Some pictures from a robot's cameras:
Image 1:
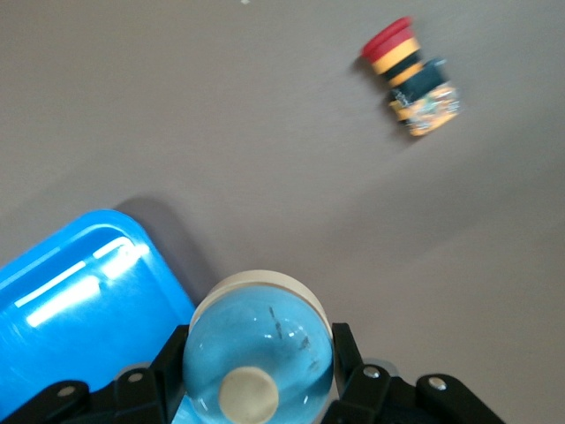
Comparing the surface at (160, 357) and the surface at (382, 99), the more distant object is the surface at (382, 99).
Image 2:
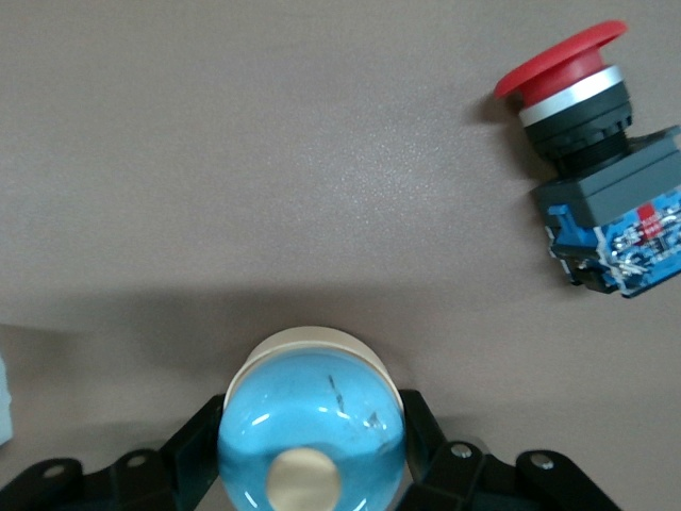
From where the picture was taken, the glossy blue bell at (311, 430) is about 0.115 meters away.
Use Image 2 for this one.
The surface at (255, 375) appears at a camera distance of 0.124 meters.
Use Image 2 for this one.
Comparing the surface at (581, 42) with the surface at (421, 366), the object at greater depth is the surface at (421, 366).
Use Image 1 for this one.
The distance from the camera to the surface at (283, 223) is 0.279 meters.
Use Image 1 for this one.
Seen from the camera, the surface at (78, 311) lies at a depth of 0.291 meters.
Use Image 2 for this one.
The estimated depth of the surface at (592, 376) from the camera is 0.150 meters.
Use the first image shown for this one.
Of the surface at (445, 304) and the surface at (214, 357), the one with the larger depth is the surface at (445, 304).
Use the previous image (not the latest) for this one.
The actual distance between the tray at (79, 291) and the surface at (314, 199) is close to 0.215 meters.
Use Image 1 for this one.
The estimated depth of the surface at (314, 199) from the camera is 0.276 meters.
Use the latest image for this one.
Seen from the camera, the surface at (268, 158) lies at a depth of 0.144 meters.
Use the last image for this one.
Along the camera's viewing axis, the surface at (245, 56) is 0.142 meters out.
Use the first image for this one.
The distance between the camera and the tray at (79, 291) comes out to 0.290 meters.
